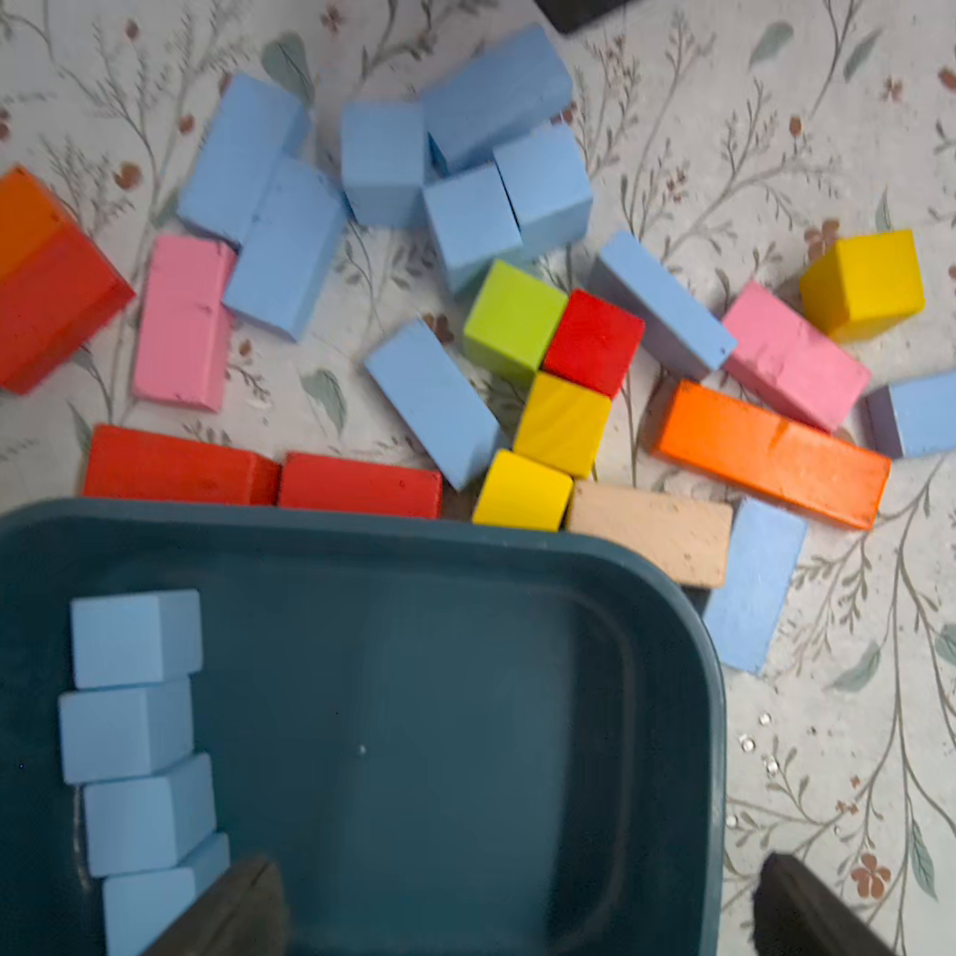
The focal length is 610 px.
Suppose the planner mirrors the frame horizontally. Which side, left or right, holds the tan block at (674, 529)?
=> left
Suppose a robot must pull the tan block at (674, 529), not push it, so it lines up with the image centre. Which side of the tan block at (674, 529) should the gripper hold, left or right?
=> left
